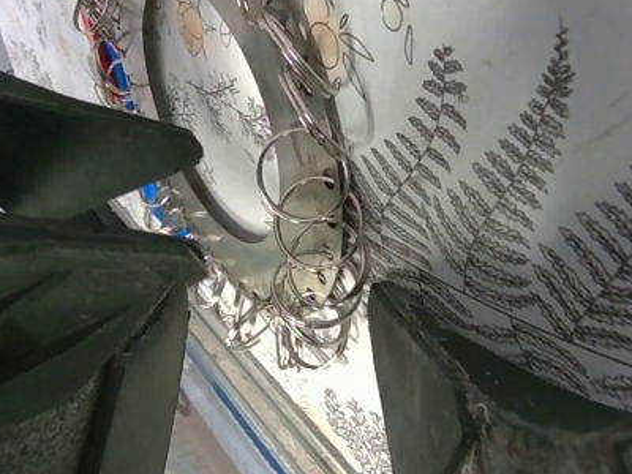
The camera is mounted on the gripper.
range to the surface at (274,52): 14.6 centimeters
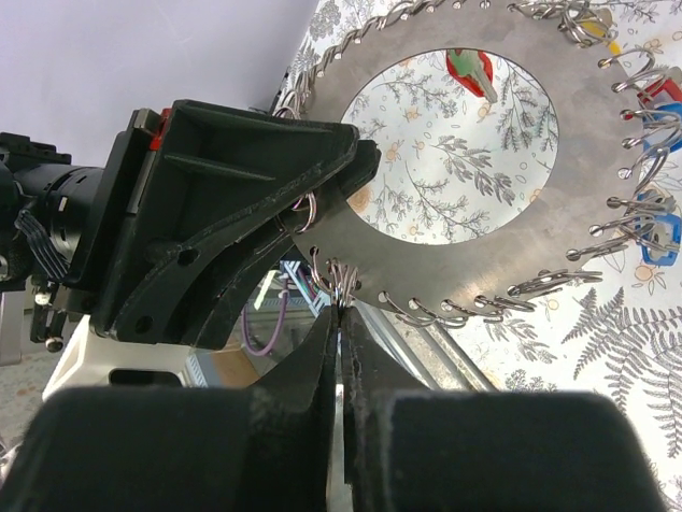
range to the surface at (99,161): 65.2 centimeters
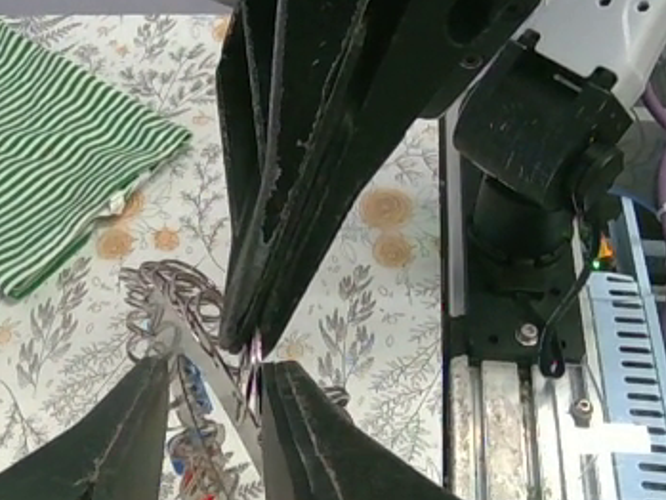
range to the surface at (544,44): 42.2 centimeters
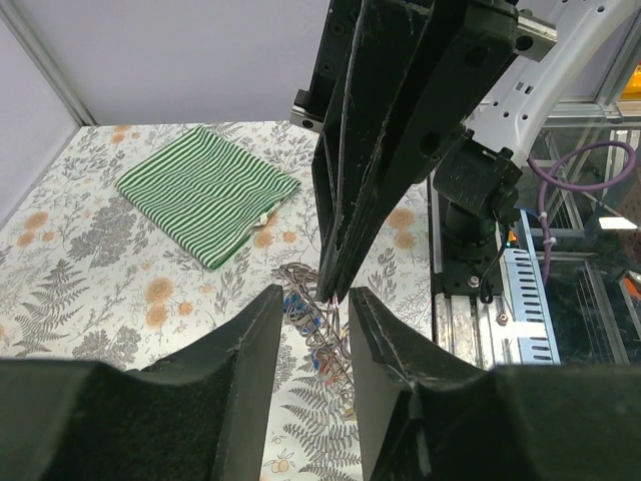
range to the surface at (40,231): 63.7 centimeters
